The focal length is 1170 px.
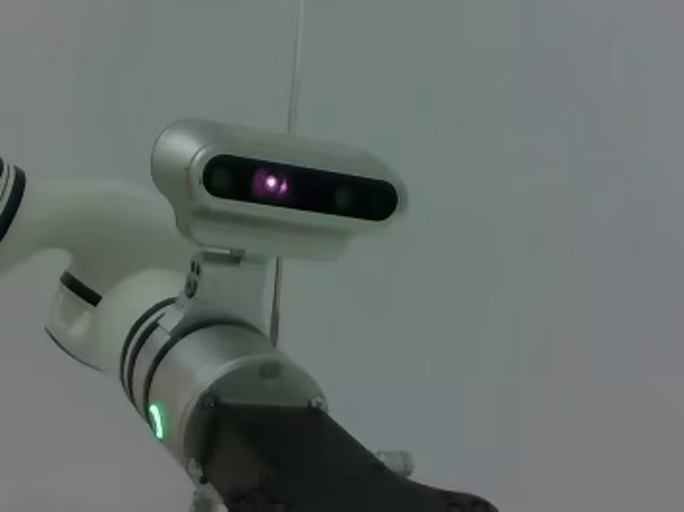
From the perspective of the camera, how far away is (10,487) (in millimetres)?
791

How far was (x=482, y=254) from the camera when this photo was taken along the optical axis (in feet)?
2.73

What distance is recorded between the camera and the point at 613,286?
0.85 metres

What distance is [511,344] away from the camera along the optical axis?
84.2cm

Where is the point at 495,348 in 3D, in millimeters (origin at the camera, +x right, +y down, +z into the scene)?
(109, 66, 841)

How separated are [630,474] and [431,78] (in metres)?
0.32

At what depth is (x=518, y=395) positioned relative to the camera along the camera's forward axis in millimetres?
847

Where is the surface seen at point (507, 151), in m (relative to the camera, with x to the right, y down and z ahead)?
(0.116, -0.073, 0.826)

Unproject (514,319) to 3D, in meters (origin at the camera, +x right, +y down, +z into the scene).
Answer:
(0.123, 0.045, 0.841)

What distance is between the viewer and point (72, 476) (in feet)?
2.62

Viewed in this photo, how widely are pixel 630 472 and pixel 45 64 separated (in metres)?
0.51

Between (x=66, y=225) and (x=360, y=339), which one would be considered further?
(x=360, y=339)

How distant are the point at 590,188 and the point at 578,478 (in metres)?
0.21

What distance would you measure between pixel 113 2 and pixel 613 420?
1.510 feet

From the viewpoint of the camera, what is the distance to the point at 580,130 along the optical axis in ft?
2.74

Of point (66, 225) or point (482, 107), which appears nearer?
point (66, 225)

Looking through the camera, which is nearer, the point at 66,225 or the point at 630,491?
the point at 66,225

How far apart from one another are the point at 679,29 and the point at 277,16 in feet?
0.94

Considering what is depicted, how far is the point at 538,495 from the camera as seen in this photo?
859 millimetres

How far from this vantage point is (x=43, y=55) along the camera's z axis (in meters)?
0.76

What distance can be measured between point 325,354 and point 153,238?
30.1 centimetres
